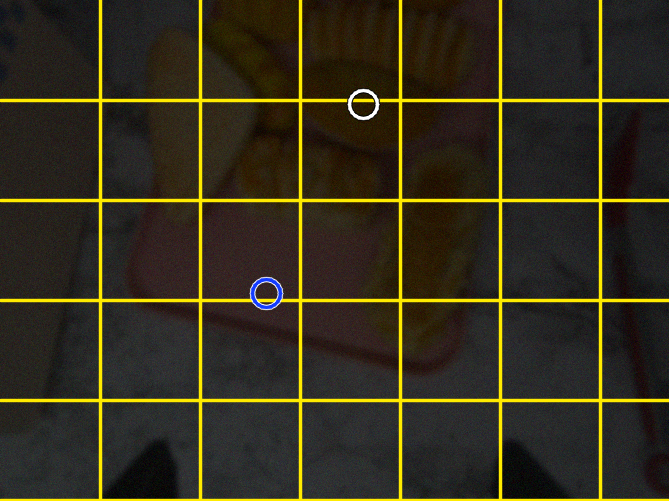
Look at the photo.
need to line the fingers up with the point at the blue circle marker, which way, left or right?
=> left
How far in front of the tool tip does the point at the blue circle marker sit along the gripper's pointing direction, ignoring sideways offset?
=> about 0.237 m
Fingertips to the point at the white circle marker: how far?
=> about 0.284 m
